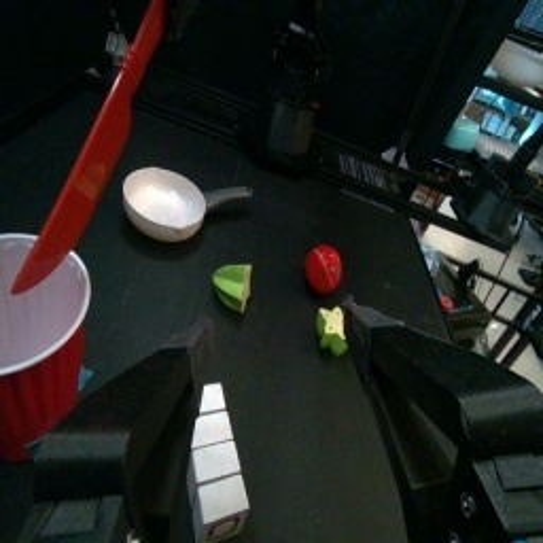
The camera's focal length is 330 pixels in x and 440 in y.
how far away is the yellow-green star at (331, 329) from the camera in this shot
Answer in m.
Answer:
0.435
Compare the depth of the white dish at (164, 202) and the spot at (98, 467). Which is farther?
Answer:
white dish at (164, 202)
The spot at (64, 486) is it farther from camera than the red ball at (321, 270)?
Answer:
No
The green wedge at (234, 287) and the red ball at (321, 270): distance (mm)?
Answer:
136
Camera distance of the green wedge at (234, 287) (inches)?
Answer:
16.9
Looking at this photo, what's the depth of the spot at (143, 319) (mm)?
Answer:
394
